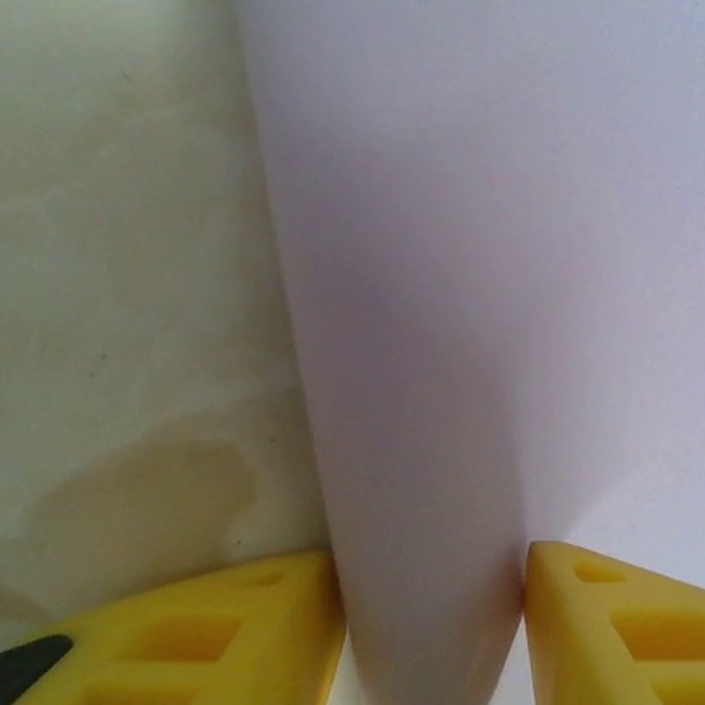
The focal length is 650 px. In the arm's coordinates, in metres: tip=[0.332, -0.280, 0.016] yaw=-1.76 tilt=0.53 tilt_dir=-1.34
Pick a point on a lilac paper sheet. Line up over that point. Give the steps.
Lilac paper sheet: at (533, 140)
Going straight down, the gripper lands at: (426, 571)
Offset right in the image ~ 0.015 m
Offset up in the image ~ 0.060 m
Image right, in the arm's axes = (cos(yaw), sin(yaw)) = (cos(-1.76), sin(-1.76)) = (-0.188, -0.982)
Image up, in the arm's axes = (-sin(yaw), cos(yaw)) = (0.982, -0.188)
Move = offset right * image right + offset up * image up = 0.015 * (-0.188, -0.982) + 0.060 * (0.982, -0.188) = (0.056, -0.026) m
Target = tip + move = (0.332, -0.280) + (0.056, -0.026) = (0.388, -0.306) m
Length of the move = sqrt(0.056**2 + (-0.026)**2) = 0.062 m
Lined up to begin with (within 0.02 m)? 0.062 >= 0.02, so no
